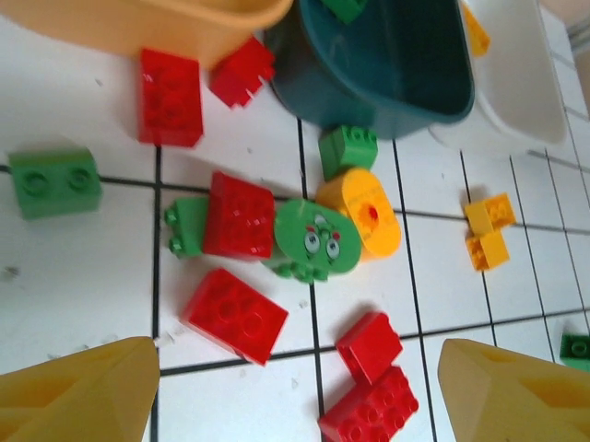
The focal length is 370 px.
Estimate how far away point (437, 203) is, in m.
0.34
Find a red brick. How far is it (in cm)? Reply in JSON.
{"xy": [236, 316], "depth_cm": 18.9}
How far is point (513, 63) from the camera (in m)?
0.42
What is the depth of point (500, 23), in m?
0.43
